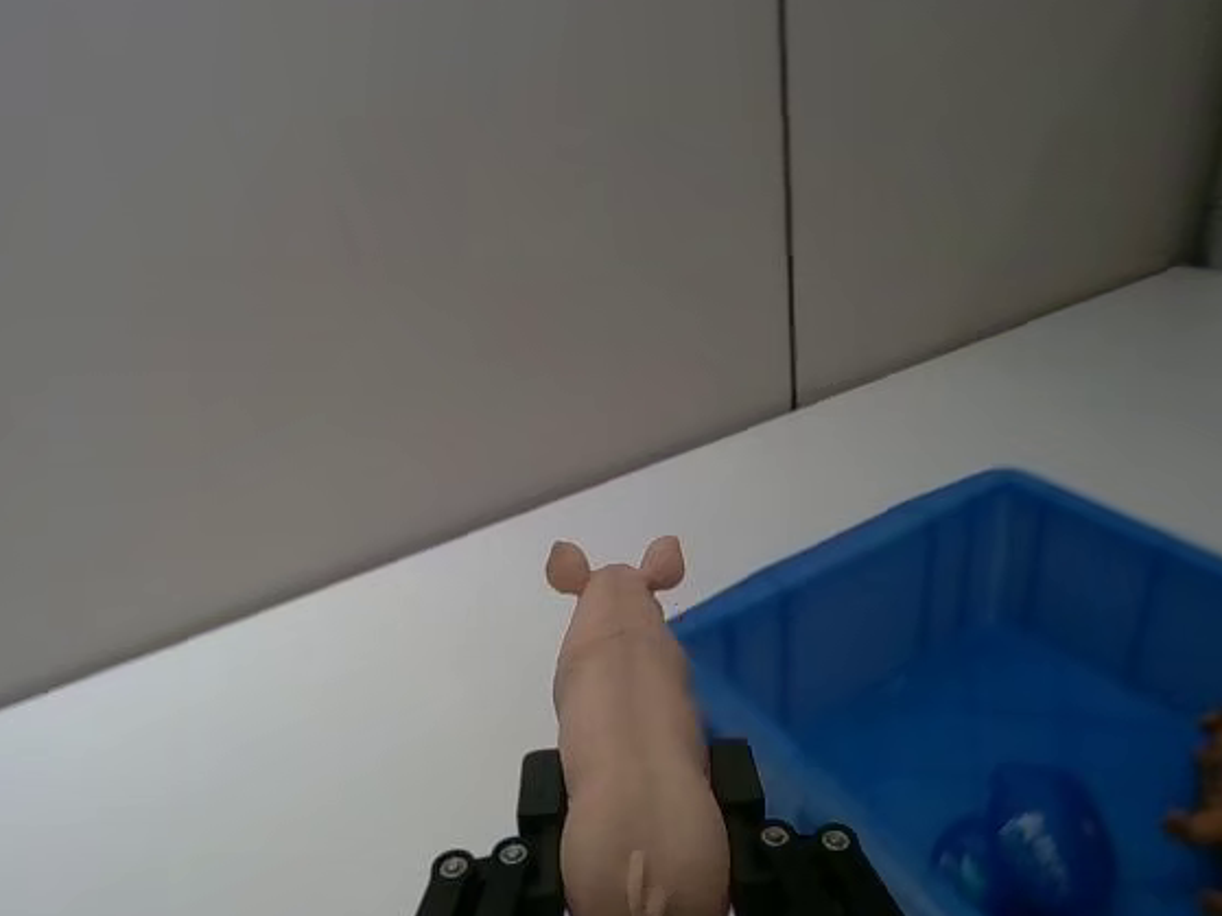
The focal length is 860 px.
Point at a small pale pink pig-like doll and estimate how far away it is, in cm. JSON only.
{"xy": [643, 851], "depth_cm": 14.8}
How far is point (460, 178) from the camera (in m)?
0.424
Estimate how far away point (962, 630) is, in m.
0.360
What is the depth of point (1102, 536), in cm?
31.1
